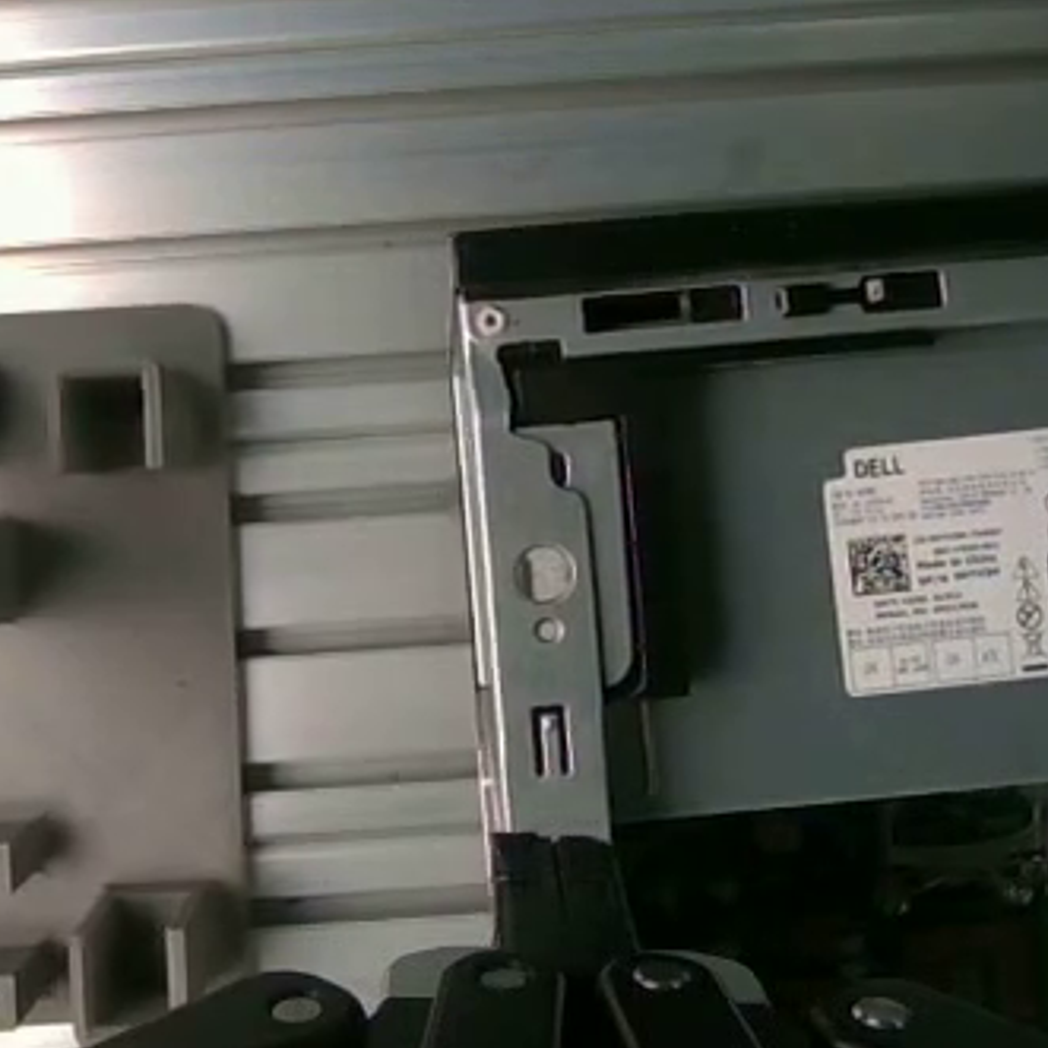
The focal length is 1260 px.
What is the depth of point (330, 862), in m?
0.369
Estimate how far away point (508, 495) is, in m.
0.203
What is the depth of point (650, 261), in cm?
20.9
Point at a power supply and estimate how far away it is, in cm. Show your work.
Position in the image: (989, 584)
Endpoints: (957, 332), (999, 783)
Apparent size = sqrt((999 - 957)^2 + (783 - 332)^2) = 453 px
Actual size ≈ 7.8 cm
Distance from the camera = focal length * actual size / apparent size = 1260 * 7.8 / 453 = 21.7 cm
